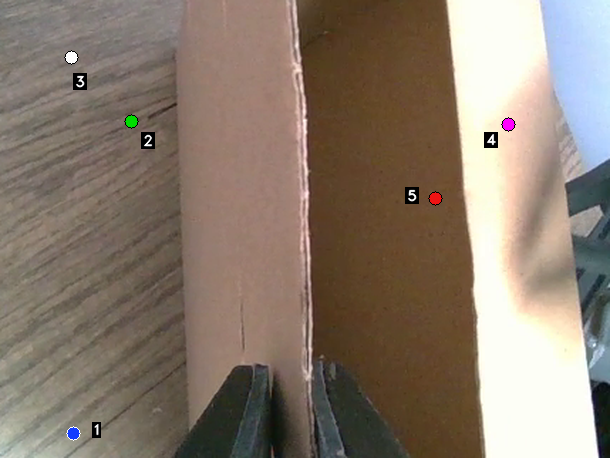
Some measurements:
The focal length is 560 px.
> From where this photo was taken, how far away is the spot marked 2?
About 293 mm.
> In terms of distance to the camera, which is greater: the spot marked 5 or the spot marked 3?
The spot marked 3.
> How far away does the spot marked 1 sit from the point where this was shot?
About 264 mm.
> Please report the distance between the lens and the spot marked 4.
About 183 mm.
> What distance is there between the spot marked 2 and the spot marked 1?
About 157 mm.
